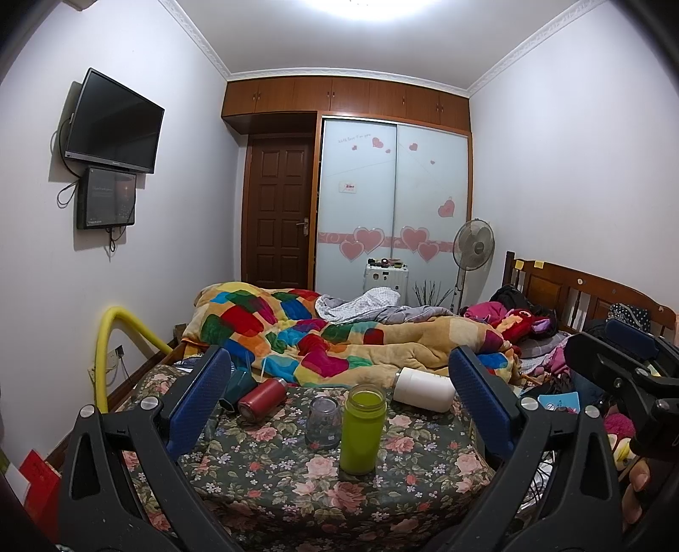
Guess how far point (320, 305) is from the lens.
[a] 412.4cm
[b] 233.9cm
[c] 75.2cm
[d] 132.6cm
d

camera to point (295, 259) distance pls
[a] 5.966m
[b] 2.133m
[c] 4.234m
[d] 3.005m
d

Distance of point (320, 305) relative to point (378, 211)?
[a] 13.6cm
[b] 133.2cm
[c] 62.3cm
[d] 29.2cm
b

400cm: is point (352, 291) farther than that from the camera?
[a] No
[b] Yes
a

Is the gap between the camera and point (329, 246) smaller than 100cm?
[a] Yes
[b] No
b

